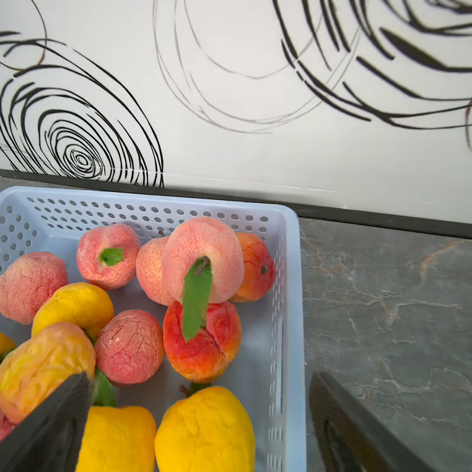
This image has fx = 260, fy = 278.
After img = np.fliplr(img), which side of the green leaf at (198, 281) is the pink peach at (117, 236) on, left or right?

right

For which would a laser rangefinder at the camera measure a shorter light flight time: the green leaf or the pink peach?

the green leaf

Sweeping a sheet leftward across the whole view, which ends up covered last: the green leaf or the pink peach?

the pink peach

Suppose a lens blur is added that grows stronger with distance from the camera. Which of the green leaf or the pink peach would be more blurred?

the pink peach

